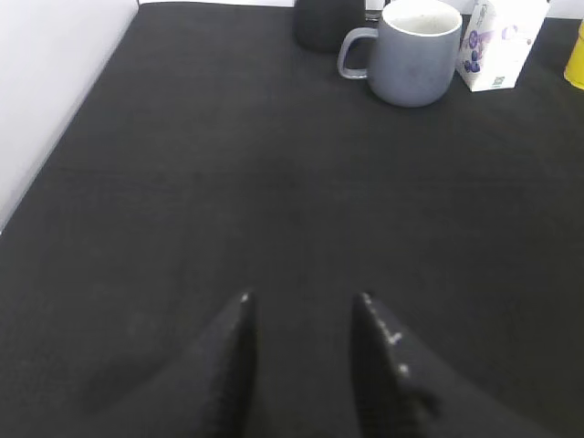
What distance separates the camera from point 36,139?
430mm

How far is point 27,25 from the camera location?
1.352 feet

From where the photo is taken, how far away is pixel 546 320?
1.001ft

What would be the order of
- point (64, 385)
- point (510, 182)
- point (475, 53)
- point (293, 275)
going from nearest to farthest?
point (64, 385) < point (293, 275) < point (510, 182) < point (475, 53)

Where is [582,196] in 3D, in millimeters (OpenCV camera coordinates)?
(247, -6, 386)

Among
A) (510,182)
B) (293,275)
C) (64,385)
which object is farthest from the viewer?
(510,182)

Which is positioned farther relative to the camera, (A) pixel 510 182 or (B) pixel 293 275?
(A) pixel 510 182

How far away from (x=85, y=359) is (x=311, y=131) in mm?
273

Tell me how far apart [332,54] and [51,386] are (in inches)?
17.26

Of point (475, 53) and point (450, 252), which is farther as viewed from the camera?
point (475, 53)

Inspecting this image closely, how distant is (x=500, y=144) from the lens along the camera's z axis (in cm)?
43.2

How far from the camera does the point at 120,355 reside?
286 mm

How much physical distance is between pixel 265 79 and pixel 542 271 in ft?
1.086

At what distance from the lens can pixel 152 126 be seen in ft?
1.448

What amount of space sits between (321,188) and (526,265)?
0.168 m

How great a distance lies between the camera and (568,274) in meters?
0.331

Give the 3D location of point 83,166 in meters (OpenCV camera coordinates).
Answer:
(-0.186, -0.033, 0.403)

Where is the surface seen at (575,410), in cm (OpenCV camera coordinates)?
(16.7, 12.1, 26.5)

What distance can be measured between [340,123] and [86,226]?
0.822 ft

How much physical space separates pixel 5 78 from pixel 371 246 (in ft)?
1.126

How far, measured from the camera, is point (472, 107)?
473 mm

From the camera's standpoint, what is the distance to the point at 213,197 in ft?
1.242

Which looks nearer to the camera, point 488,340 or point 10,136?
point 488,340
